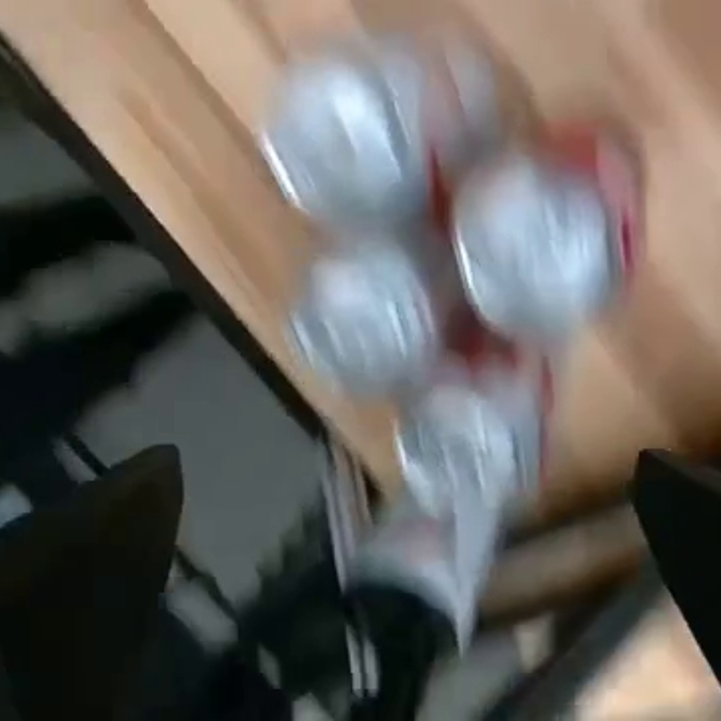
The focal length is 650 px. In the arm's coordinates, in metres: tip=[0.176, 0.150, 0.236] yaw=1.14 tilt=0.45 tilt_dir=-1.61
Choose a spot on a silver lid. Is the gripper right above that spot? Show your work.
Silver lid: pixel (531, 217)
Where the gripper would land: (554, 238)
Error right in the picture ≈ -0.008 m
Error up in the picture ≈ 0.005 m
Picture right, in the arm's axes = (cos(yaw), sin(yaw)) = (cos(1.14), sin(1.14)) = (0.418, 0.909)
Picture up, in the arm's axes = (-sin(yaw), cos(yaw)) = (-0.909, 0.418)
Move = error right · picture right + error up · picture up = -0.008 · (0.418, 0.909) + 0.005 · (-0.909, 0.418) = (-0.008, -0.005) m
Goal = tip + move = (0.176, 0.150) + (-0.008, -0.005) = (0.168, 0.145) m
Distance to move = √((-0.008)² + (-0.005)²) = 0.009 m
Lined up (within 0.02 m)? 0.009 < 0.02, so yes
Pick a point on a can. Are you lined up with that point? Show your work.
Can: pixel (371, 313)
Where the gripper would land: (554, 238)
Error right in the picture ≈ -0.063 m
Error up in the picture ≈ -0.039 m
Picture right, in the arm's axes = (cos(yaw), sin(yaw)) = (cos(1.14), sin(1.14)) = (0.418, 0.909)
Picture up, in the arm's axes = (-sin(yaw), cos(yaw)) = (-0.909, 0.418)
Move = error right · picture right + error up · picture up = -0.063 · (0.418, 0.909) + (-0.039) · (-0.909, 0.418) = (0.009, -0.074) m
Goal = tip + move = (0.176, 0.150) + (0.009, -0.074) = (0.185, 0.076) m
Distance to move = √(0.009² + (-0.074)²) = 0.075 m
Lined up (within 0.02 m)? 0.075 ≥ 0.02, so no
